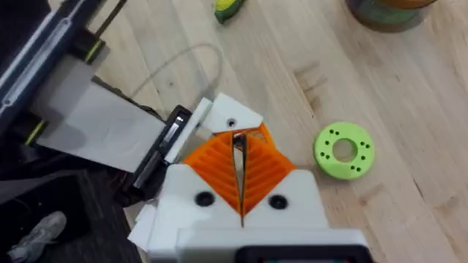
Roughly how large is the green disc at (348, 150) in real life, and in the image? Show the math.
True size ≈ 8.8 cm
Opposite edges: (314, 150), (374, 150)
Apparent size = 374 − 314 = 60 px
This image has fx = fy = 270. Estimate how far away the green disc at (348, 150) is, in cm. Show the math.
Distance from the camera = focal length × true size ÷ apparent size = 270 × 8.8 ÷ 60 = 39.6 cm
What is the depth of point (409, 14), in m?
0.39
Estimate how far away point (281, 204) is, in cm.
13.2
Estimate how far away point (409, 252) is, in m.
0.40
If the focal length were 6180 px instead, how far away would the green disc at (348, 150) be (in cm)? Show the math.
Distance from the camera = focal length × true size ÷ apparent size = 6180 × 8.8 ÷ 60 = 906.4 cm
